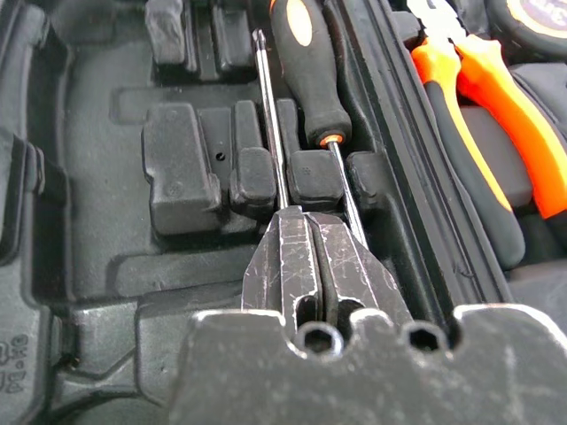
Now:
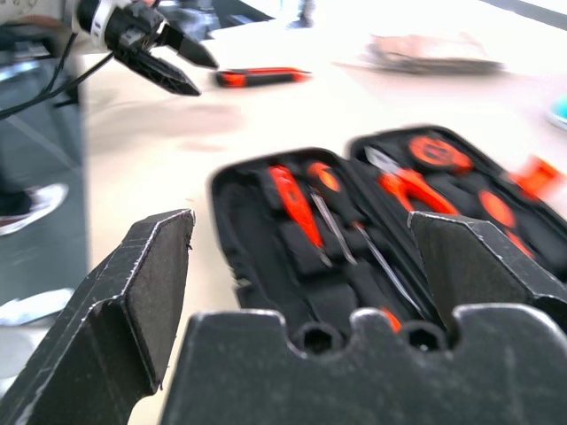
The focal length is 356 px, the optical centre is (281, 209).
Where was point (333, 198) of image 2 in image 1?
[296, 63]
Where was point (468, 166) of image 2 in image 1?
out of view
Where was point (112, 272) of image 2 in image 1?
on the gripper
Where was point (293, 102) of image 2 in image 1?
out of view
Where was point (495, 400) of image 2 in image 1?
on the gripper
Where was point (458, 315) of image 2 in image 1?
on the gripper
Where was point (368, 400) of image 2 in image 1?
on the gripper
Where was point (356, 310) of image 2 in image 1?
hidden
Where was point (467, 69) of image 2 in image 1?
out of view
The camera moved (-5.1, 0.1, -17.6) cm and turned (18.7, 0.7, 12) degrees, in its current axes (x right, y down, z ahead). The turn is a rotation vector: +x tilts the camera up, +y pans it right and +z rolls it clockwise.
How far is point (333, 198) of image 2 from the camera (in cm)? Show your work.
Same point in image 1: (296, 63)
Lens distortion: small
With the camera's turn undone = (296, 63) rotated by (-18.7, -0.7, -12) degrees = (274, 186)
Disparity in x = 274 - 333 = -59 px
Pixels from centre = 274 - 281 = -7 px
Depth = (focal length × move right - pixels from centre × move ahead) / disparity = (356 × (-5.1) - (-7) × (-17.6)) / (-59) = (-1815.6 - 123.2) / (-59) = -1938.8 / (-59) = 32.9 cm
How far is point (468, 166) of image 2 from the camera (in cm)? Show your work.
Same point in image 1: out of view, so can't triangulate
Estimated depth ≈ 36.9 cm
